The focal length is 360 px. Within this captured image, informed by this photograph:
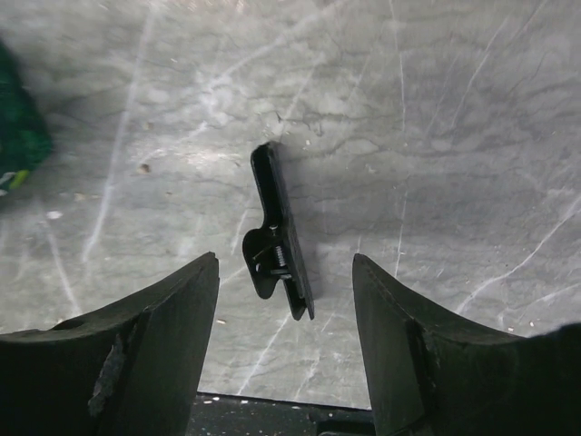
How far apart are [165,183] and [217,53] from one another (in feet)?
0.24

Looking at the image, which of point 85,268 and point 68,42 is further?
point 85,268

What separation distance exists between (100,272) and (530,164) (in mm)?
252

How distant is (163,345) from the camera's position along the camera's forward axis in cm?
8.8

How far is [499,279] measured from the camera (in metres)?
0.21

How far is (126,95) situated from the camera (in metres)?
0.18

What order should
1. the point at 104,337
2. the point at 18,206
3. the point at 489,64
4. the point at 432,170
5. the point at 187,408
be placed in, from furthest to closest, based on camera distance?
the point at 18,206 → the point at 432,170 → the point at 489,64 → the point at 187,408 → the point at 104,337

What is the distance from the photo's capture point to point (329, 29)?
0.521 ft

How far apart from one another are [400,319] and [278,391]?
204 millimetres

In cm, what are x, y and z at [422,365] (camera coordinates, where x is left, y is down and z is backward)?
(-2.3, 2.7, -6.5)

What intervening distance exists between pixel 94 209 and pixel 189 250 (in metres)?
0.06

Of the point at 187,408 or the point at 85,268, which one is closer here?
the point at 187,408

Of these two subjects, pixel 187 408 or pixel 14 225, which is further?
pixel 14 225

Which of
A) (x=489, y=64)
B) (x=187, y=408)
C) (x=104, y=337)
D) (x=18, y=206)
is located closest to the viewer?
(x=104, y=337)

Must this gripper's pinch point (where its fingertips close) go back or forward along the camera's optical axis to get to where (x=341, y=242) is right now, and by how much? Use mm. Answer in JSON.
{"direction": "forward", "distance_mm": 53}

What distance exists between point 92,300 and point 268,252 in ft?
0.43

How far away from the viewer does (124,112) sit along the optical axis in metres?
0.18

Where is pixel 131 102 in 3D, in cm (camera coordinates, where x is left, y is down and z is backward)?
(8.3, -5.7, -17.7)

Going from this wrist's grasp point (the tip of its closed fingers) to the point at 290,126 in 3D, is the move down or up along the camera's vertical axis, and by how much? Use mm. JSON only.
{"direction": "up", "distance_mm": 63}

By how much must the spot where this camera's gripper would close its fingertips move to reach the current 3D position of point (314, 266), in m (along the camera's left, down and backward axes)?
(-0.016, 0.011, -0.060)

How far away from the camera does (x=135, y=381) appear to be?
0.07m

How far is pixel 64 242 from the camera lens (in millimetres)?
214

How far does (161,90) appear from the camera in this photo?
0.571 ft

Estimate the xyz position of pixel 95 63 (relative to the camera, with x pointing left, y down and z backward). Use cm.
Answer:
(9.7, -7.4, -17.1)

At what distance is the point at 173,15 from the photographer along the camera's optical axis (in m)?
0.16

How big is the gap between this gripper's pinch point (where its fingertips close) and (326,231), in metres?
0.06

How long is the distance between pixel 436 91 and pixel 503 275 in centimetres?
11.4
